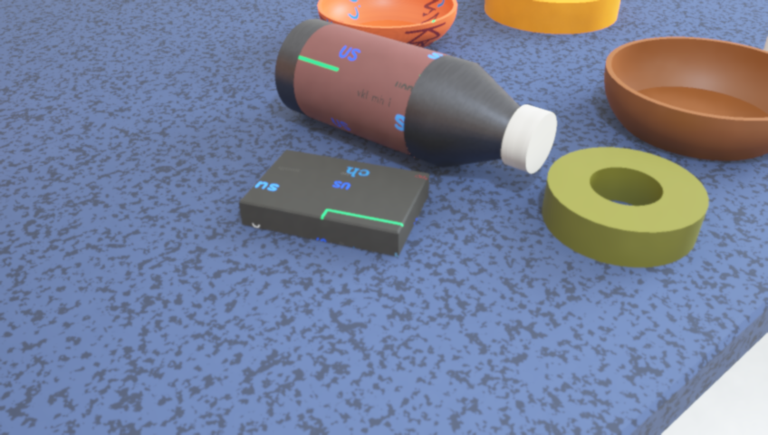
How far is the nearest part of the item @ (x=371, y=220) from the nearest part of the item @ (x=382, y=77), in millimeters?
12
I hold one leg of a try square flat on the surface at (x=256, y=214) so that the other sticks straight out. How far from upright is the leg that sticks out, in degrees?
90
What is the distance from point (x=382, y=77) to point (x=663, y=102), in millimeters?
186
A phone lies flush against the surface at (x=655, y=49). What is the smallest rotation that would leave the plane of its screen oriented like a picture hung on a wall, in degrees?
6
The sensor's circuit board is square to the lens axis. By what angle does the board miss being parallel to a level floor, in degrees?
54
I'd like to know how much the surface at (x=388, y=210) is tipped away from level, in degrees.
0
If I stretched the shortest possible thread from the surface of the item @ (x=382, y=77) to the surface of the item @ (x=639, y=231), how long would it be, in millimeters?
7
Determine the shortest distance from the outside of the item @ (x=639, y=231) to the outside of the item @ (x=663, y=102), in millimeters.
30
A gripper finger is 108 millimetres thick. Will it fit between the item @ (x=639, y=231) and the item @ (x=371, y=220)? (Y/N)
N.
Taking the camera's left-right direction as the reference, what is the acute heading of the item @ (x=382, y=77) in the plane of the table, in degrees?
38
